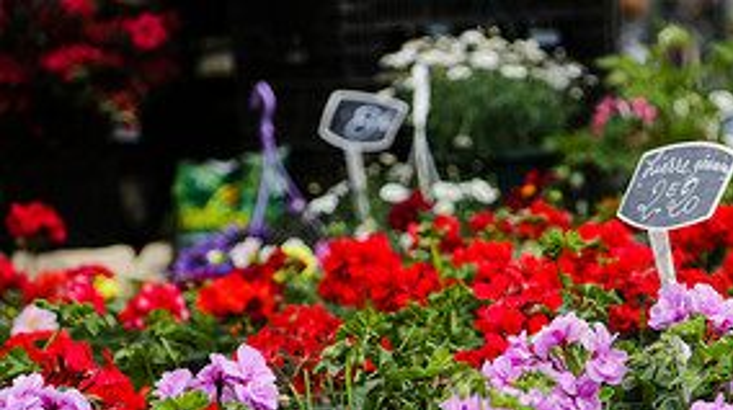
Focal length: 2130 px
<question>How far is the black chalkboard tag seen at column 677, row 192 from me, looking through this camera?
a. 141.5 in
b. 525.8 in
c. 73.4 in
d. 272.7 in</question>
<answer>c</answer>
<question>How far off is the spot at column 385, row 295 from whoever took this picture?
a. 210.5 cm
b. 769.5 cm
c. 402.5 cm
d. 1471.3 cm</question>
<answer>a</answer>
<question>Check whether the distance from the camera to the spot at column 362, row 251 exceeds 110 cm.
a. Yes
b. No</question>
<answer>a</answer>
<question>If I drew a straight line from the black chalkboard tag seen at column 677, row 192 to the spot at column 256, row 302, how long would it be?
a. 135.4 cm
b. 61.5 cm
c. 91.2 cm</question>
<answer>b</answer>
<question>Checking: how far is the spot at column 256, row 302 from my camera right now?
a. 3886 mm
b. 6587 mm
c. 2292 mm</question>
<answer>c</answer>
